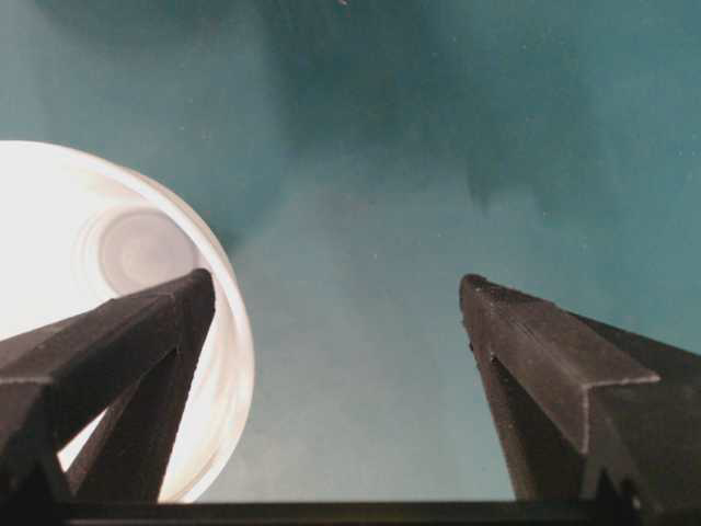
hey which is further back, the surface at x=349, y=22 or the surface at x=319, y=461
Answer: surface at x=319, y=461
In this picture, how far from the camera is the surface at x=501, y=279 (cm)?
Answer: 20.5
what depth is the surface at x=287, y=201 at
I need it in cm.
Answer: 19.8
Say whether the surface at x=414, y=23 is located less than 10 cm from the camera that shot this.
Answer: No
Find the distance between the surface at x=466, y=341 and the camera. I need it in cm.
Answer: 20.9
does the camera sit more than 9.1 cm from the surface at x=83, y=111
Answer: Yes
